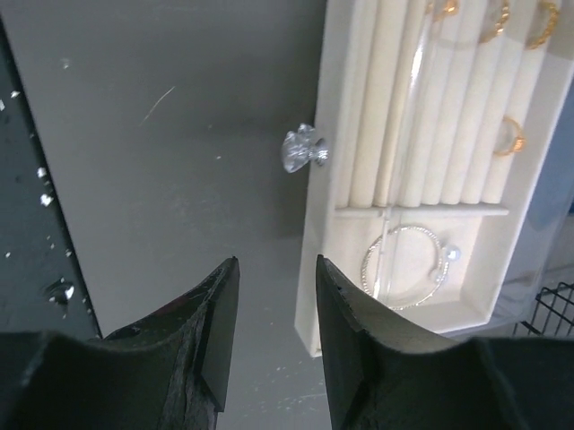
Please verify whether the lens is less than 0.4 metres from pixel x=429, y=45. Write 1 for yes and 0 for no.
1

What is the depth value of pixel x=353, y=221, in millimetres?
227

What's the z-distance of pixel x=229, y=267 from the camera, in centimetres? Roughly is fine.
13

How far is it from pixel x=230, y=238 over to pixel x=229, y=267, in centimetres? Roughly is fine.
14

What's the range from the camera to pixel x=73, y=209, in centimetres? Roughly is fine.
22

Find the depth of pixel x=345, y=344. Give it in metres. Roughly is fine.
0.08

